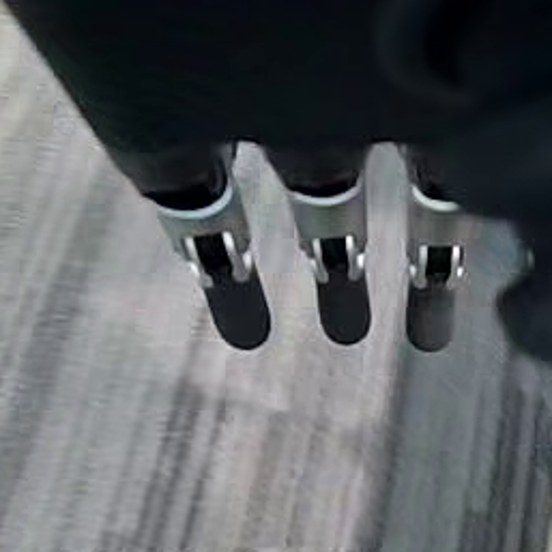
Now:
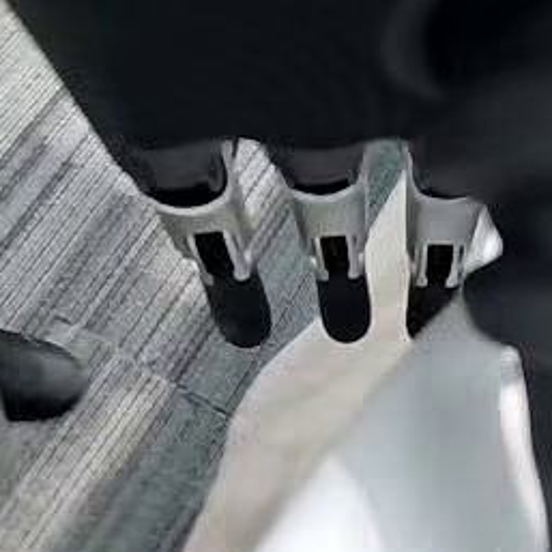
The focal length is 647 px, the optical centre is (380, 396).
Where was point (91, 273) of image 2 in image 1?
[272, 493]
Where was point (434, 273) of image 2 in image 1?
on the gripper
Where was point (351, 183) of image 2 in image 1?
on the gripper
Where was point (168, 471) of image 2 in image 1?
out of view
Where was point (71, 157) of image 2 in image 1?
[220, 393]
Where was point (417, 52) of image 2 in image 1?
on the gripper
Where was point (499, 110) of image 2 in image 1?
on the gripper
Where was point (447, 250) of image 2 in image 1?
on the gripper
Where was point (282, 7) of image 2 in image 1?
on the gripper
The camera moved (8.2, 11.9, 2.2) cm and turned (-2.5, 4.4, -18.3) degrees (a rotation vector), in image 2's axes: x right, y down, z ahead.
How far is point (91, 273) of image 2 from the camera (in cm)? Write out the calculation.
Match in image 1: (272, 493)
Lens distortion: small
Without the rotation = (272, 493) rotated by (2.5, -4.4, 18.3) degrees = (201, 419)
Shift in y = 419 − 273 = 146 px
Pixels from centre = 419 − 396 = 23 px
Depth = (focal length × move down − pixels from centre × move ahead) / shift = (647 × 11.9 − 23 × 2.2) / 146 = (7699.3 − 50.6) / 146 = 7648.7 / 146 = 52.4 cm
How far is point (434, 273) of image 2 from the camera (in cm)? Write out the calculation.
Match in image 1: it moves with the camera, so can't triangulate
Depth by eye ≈ 15.4 cm
